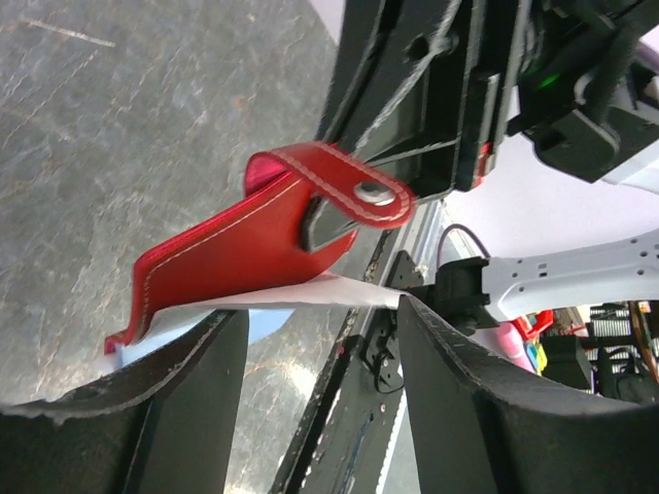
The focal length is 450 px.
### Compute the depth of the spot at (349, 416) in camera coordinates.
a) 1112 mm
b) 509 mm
b) 509 mm

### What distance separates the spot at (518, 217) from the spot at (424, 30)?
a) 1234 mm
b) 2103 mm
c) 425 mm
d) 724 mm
d) 724 mm

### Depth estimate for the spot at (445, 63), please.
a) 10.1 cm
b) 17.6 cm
b) 17.6 cm

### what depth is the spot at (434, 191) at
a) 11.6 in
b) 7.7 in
b) 7.7 in

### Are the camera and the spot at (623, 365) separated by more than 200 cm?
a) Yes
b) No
a) Yes

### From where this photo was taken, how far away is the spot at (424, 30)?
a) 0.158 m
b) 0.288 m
a) 0.158 m

